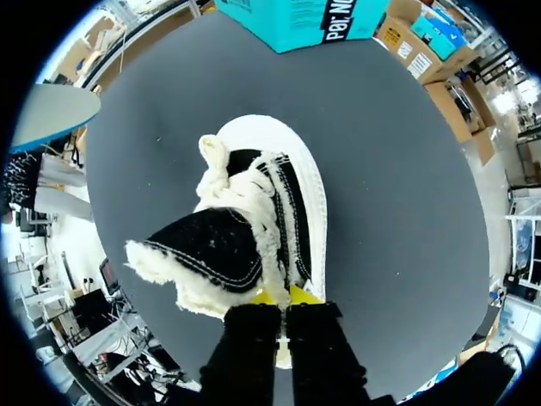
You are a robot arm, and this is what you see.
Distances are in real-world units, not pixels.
<question>need distance point (x=372, y=325) to point (x=190, y=90)</question>
<answer>~0.455 meters.</answer>
<question>Tell me the distance from the viewpoint to point (x=306, y=83).</question>
<answer>~0.216 meters.</answer>
<question>How far from the camera would you say point (x=162, y=337) is?</question>
<answer>~0.211 meters.</answer>
<question>i need the depth for point (x=204, y=339)</question>
<answer>~0.204 meters.</answer>
<question>Relative to the camera, is point (x=190, y=90) farther off than point (x=372, y=325)?</question>
<answer>Yes.</answer>
